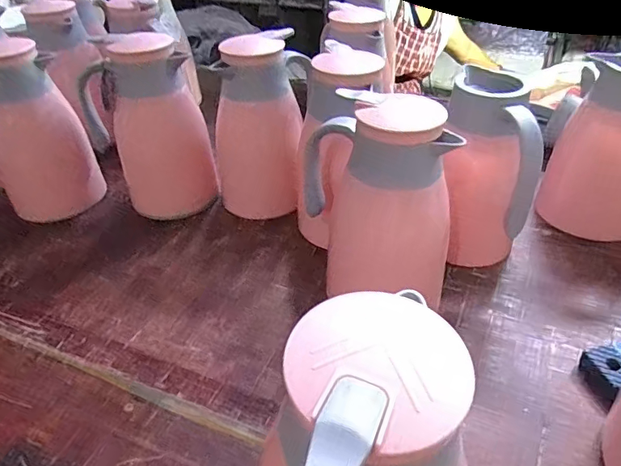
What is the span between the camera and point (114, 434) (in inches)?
18.20

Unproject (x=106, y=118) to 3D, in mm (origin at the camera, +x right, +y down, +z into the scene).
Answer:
(-295, -165, 688)

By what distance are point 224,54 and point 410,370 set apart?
0.52 metres

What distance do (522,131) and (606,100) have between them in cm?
18.3

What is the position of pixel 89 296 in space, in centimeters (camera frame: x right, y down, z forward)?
(-28.2, 8.1, 60.7)

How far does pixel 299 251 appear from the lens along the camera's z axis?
669 mm

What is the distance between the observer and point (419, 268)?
51.2 cm

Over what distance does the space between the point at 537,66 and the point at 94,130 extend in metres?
2.11

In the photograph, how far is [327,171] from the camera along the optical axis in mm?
604

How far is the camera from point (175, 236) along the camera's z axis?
710mm

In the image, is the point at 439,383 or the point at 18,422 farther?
the point at 18,422

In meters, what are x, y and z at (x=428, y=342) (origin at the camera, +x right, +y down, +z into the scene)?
(0.056, 0.052, 0.225)

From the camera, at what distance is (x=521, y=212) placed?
0.54 m

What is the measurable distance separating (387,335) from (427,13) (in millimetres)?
1620

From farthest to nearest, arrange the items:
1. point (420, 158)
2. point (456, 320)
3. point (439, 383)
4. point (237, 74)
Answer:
point (237, 74) → point (456, 320) → point (420, 158) → point (439, 383)

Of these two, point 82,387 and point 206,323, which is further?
point 206,323

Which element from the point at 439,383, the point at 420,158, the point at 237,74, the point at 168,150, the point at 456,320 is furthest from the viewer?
the point at 168,150

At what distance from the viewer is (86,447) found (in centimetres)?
45.4

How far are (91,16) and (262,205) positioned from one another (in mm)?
560

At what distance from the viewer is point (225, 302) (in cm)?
59.3

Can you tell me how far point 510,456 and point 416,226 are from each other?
232 mm

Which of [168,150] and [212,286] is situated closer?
[212,286]

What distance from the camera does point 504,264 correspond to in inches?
25.54
